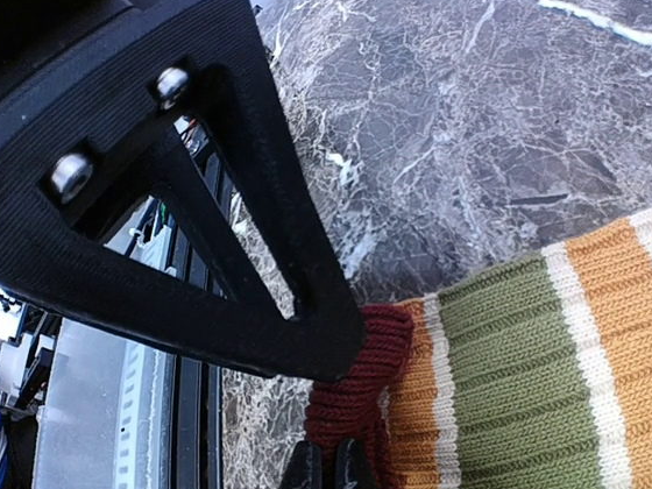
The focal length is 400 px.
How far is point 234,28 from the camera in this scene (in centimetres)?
6.5

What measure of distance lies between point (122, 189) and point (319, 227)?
0.052m

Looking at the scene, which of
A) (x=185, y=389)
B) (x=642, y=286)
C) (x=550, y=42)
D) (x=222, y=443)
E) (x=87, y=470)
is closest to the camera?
(x=642, y=286)

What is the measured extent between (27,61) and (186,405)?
0.175m

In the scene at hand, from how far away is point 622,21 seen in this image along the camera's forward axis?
94 mm

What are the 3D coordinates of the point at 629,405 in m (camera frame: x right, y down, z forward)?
(0.059, 0.031, 0.057)

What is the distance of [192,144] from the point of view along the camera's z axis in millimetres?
327

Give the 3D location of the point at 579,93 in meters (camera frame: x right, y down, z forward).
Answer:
(0.077, -0.047, 0.099)

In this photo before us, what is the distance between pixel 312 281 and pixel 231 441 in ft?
0.344

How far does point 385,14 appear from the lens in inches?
8.03

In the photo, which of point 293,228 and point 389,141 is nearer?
point 293,228

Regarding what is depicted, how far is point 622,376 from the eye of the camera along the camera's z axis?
0.061m

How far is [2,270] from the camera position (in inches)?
1.55

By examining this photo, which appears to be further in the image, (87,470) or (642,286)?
(87,470)

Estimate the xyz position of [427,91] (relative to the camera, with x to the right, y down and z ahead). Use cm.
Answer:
(4.1, -6.2, 15.0)

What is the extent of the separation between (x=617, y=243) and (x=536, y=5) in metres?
0.111

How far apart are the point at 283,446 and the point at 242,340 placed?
0.256 feet

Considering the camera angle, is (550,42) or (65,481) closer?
(550,42)

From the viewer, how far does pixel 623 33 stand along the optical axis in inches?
3.64

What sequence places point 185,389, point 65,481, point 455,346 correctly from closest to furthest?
point 455,346
point 185,389
point 65,481

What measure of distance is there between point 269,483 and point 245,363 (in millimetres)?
82

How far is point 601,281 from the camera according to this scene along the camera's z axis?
71 mm

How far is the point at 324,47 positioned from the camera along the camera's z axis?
242 mm
